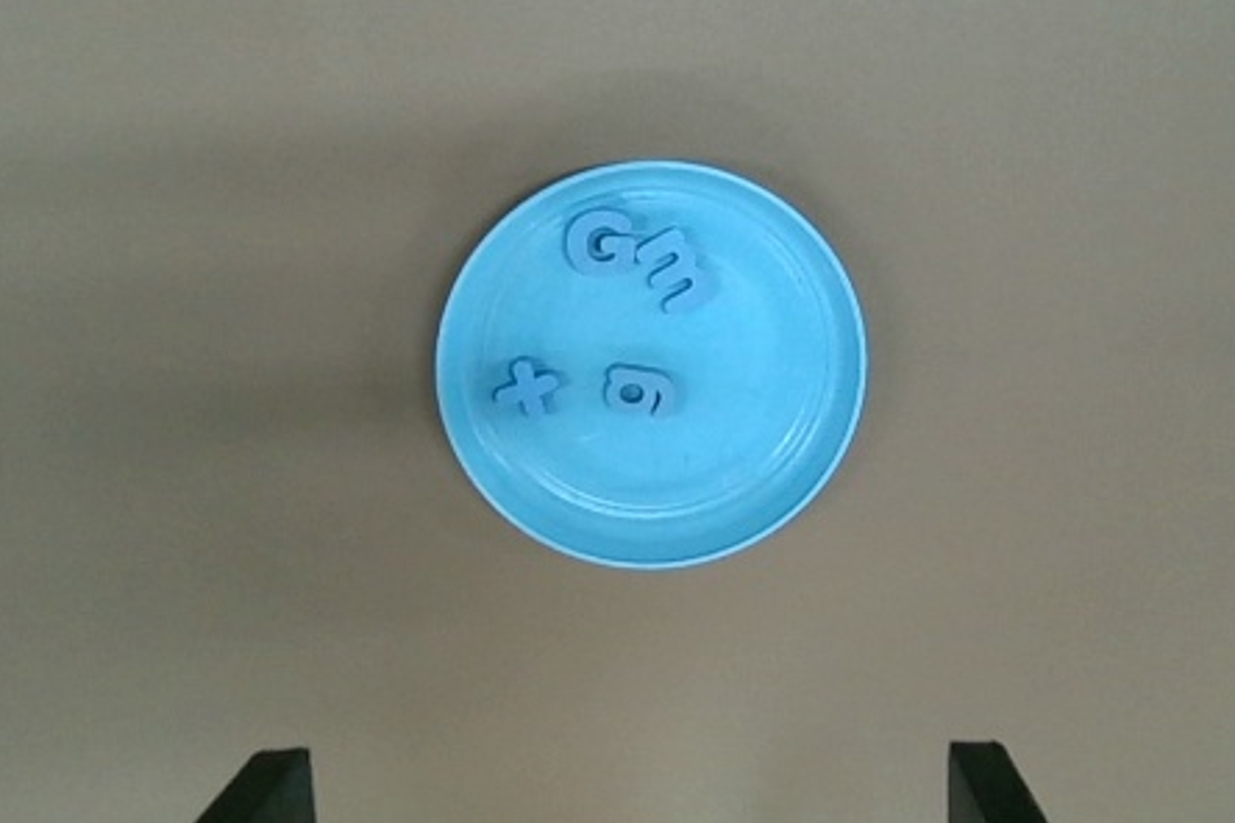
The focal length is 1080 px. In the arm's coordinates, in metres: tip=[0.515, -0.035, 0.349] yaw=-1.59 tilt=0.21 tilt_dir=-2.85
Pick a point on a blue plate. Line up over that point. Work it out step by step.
Blue plate: pixel (655, 340)
Going straight down, the gripper lands at: (618, 264)
Error right in the picture ≈ 0.016 m
Error up in the picture ≈ -0.039 m
Picture right, in the arm's axes = (cos(yaw), sin(yaw)) = (cos(-1.59), sin(-1.59)) = (-0.019, -1.000)
Picture up, in the arm's axes = (-sin(yaw), cos(yaw)) = (1.000, -0.019)
Move = error right × picture right + error up × picture up = 0.016 × (-0.019, -1.000) + (-0.039) × (1.000, -0.019) = (-0.039, -0.015) m
New position = tip + move = (0.515, -0.035) + (-0.039, -0.015) = (0.476, -0.050) m
Distance to move = √((-0.039)² + (-0.015)²) = 0.042 m
Lined up before moving (within 0.02 m)? 0.042 ≥ 0.02, so no
